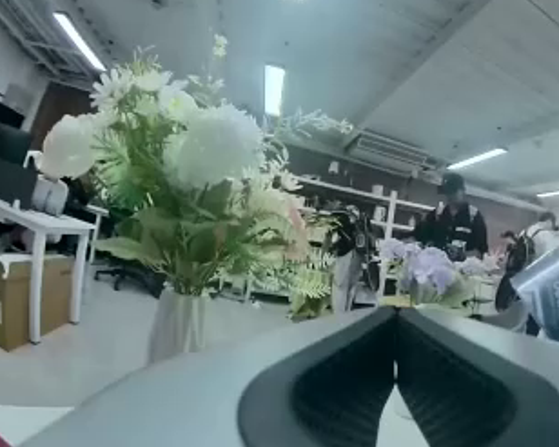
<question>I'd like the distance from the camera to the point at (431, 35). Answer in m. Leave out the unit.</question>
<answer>1.7</answer>
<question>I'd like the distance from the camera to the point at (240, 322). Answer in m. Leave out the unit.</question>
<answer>3.1</answer>
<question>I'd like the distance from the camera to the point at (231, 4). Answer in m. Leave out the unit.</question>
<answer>2.2</answer>
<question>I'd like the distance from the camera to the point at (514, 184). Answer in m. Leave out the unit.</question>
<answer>3.7</answer>
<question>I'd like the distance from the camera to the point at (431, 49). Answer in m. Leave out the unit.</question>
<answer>1.8</answer>
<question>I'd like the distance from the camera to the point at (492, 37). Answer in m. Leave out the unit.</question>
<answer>1.4</answer>
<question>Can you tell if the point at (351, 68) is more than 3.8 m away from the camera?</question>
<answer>No</answer>
